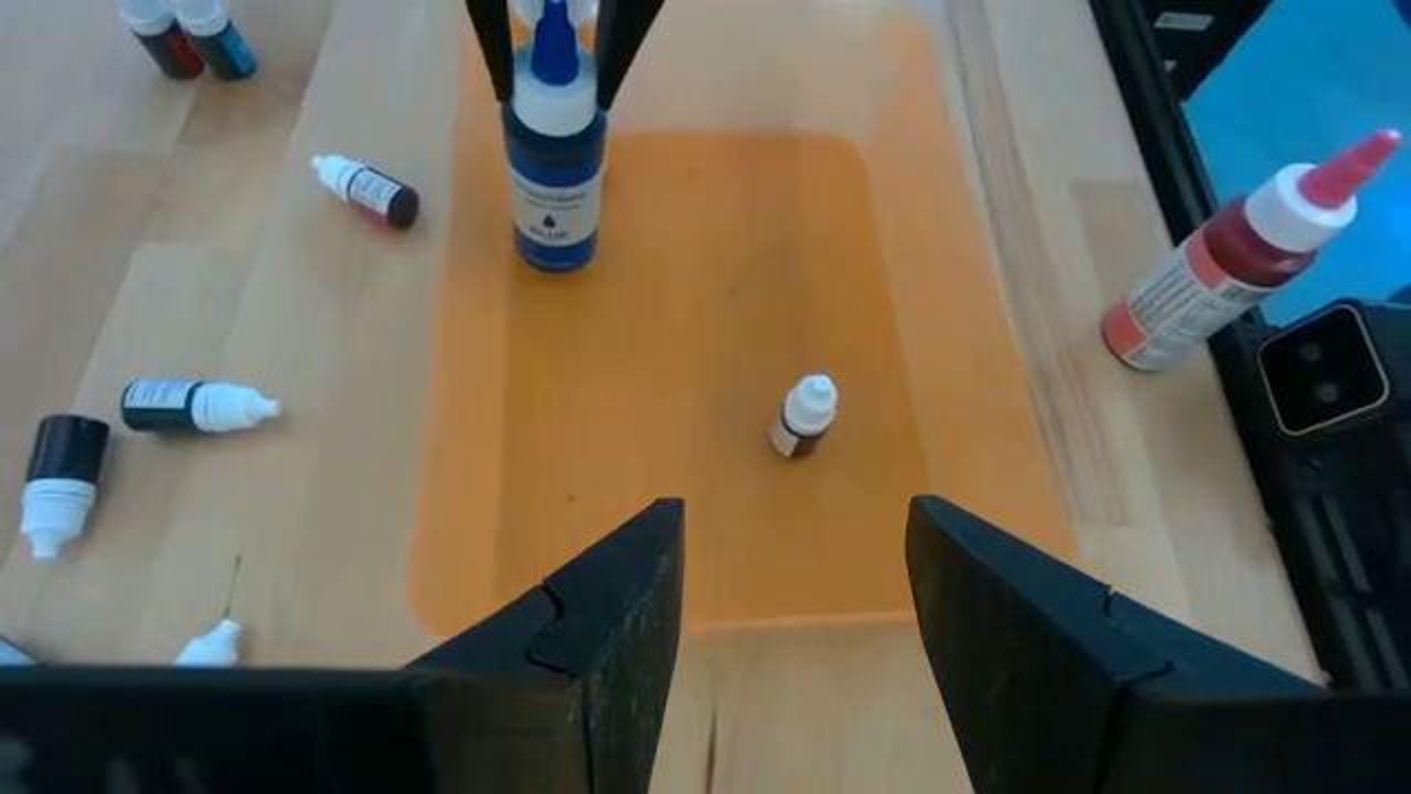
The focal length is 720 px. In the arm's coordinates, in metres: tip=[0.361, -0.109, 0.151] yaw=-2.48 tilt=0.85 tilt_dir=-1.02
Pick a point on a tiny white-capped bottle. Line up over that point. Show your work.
Tiny white-capped bottle: at (810, 404)
Where the gripper would land: (686, 673)
Gap right in the picture ≈ 0.037 m
Gap up in the picture ≈ 0.084 m
Picture right, in the arm's axes = (cos(yaw), sin(yaw)) = (cos(-2.48), sin(-2.48)) = (-0.789, -0.614)
Picture up, in the arm's axes = (-sin(yaw), cos(yaw)) = (0.614, -0.789)
Move = gap right × picture right + gap up × picture up = 0.037 × (-0.789, -0.614) + 0.084 × (0.614, -0.789) = (0.022, -0.089) m
New position = tip + move = (0.361, -0.109) + (0.022, -0.089) = (0.383, -0.198) m
Length of the move = √(0.022² + (-0.089)²) = 0.092 m
Lined up before the move (within 0.02 m)? 0.092 ≥ 0.02, so no
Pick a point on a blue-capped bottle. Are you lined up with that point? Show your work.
Blue-capped bottle: at (556, 122)
Where the gripper would land: (686, 673)
Gap right in the picture ≈ -0.053 m
Gap up in the picture ≈ 0.154 m
Picture right, in the arm's axes = (cos(yaw), sin(yaw)) = (cos(-2.48), sin(-2.48)) = (-0.789, -0.614)
Picture up, in the arm's axes = (-sin(yaw), cos(yaw)) = (0.614, -0.789)
Move = gap right × picture right + gap up × picture up = -0.053 × (-0.789, -0.614) + 0.154 × (0.614, -0.789) = (0.136, -0.089) m
New position = tip + move = (0.361, -0.109) + (0.136, -0.089) = (0.497, -0.198) m
Length of the move = √(0.136² + (-0.089)²) = 0.163 m
Lined up (within 0.02 m)? 0.163 ≥ 0.02, so no
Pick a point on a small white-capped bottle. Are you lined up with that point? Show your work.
Small white-capped bottle: at (71, 440)
Where the gripper would land: (686, 673)
Gap right in the picture ≈ -0.212 m
Gap up in the picture ≈ 0.069 m
Picture right, in the arm's axes = (cos(yaw), sin(yaw)) = (cos(-2.48), sin(-2.48)) = (-0.789, -0.614)
Picture up, in the arm's axes = (-sin(yaw), cos(yaw)) = (0.614, -0.789)
Move = gap right × picture right + gap up × picture up = -0.212 × (-0.789, -0.614) + 0.069 × (0.614, -0.789) = (0.210, 0.076) m
New position = tip + move = (0.361, -0.109) + (0.210, 0.076) = (0.571, -0.033) m
Length of the move = √(0.210² + 0.076²) = 0.223 m
Lined up (within 0.02 m)? 0.223 ≥ 0.02, so no
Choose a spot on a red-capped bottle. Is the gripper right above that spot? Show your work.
Red-capped bottle: at (1251, 245)
Where the gripper would land: (686, 673)
Gap right in the picture ≈ 0.190 m
Gap up in the picture ≈ 0.133 m
Picture right, in the arm's axes = (cos(yaw), sin(yaw)) = (cos(-2.48), sin(-2.48)) = (-0.789, -0.614)
Picture up, in the arm's axes = (-sin(yaw), cos(yaw)) = (0.614, -0.789)
Move = gap right × picture right + gap up × picture up = 0.190 × (-0.789, -0.614) + 0.133 × (0.614, -0.789) = (-0.068, -0.222) m
New position = tip + move = (0.361, -0.109) + (-0.068, -0.222) = (0.293, -0.331) m
Length of the move = √((-0.068)² + (-0.222)²) = 0.232 m
Lined up (within 0.02 m)? 0.232 ≥ 0.02, so no
